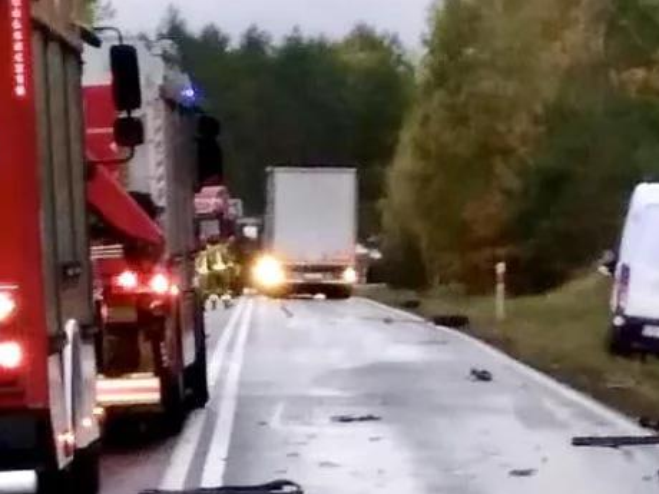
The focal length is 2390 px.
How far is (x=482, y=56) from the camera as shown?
7908 centimetres

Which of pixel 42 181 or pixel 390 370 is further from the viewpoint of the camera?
pixel 390 370

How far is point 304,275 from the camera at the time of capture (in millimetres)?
68758

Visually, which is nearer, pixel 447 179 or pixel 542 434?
pixel 542 434

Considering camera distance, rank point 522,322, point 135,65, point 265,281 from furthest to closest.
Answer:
point 265,281 > point 522,322 > point 135,65

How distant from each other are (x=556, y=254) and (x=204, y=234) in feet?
124

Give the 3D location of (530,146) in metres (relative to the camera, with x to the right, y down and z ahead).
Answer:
(6.03, -3.01, 71.71)

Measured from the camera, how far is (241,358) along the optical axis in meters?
33.5

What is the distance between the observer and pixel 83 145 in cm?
1481

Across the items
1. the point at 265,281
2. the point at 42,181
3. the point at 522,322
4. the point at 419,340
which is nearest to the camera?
the point at 42,181

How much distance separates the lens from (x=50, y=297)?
12205mm

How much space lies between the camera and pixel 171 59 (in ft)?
76.6

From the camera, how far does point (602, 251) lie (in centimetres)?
6065

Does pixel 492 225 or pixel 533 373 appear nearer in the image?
pixel 533 373

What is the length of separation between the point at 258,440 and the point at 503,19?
197 feet

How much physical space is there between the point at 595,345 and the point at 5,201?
25228mm

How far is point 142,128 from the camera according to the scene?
642 inches

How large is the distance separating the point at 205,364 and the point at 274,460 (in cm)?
636

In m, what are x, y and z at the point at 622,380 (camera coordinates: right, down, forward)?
(3.45, 1.57, 28.16)

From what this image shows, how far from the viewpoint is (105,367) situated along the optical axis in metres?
20.1

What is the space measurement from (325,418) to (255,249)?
52.8 metres

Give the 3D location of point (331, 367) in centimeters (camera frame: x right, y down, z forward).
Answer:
(3, 157, 3125)

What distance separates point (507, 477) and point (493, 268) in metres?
57.8
